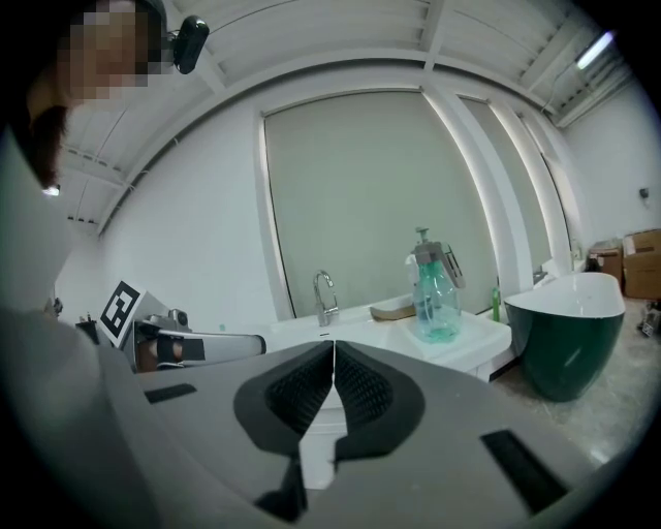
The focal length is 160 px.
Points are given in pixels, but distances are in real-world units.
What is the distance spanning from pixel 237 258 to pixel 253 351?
0.847 m

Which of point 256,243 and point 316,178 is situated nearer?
point 256,243

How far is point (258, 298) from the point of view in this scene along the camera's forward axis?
0.804 meters

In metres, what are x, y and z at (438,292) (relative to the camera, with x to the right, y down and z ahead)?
(0.277, 0.077, 0.361)

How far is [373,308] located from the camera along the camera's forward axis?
2.339ft

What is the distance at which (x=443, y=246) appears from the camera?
0.307 metres

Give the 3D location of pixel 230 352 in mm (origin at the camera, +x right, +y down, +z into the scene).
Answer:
(-99, 87, 124)

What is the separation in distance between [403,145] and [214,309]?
1.744 m

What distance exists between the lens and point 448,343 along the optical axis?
1.041 ft

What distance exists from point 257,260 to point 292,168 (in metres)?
0.703

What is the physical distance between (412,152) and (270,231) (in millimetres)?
1168

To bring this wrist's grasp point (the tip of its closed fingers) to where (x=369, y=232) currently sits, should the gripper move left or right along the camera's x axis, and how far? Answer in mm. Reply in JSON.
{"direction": "right", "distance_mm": 233}

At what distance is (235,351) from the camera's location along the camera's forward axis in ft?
0.414

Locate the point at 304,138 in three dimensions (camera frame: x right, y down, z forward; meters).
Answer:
(-0.221, -0.960, 1.006)

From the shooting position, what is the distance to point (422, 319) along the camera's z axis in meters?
0.488

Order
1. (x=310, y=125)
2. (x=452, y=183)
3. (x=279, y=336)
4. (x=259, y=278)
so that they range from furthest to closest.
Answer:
(x=310, y=125) → (x=452, y=183) → (x=259, y=278) → (x=279, y=336)

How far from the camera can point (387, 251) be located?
933mm

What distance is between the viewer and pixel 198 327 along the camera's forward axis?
2.775 ft

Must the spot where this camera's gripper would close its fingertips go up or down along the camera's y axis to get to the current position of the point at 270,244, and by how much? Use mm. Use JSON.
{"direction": "up", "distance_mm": 170}

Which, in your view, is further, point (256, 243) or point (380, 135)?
point (380, 135)

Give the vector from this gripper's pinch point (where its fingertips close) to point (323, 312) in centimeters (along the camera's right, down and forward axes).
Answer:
(-3.4, 17.1, 58.6)

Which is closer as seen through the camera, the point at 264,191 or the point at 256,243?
the point at 256,243

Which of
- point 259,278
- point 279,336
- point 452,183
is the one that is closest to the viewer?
point 279,336

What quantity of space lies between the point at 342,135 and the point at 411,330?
1.307 metres

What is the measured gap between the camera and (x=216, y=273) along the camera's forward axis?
0.839 meters

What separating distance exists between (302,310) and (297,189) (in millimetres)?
807

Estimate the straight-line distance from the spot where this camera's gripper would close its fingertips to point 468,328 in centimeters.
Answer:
45.8
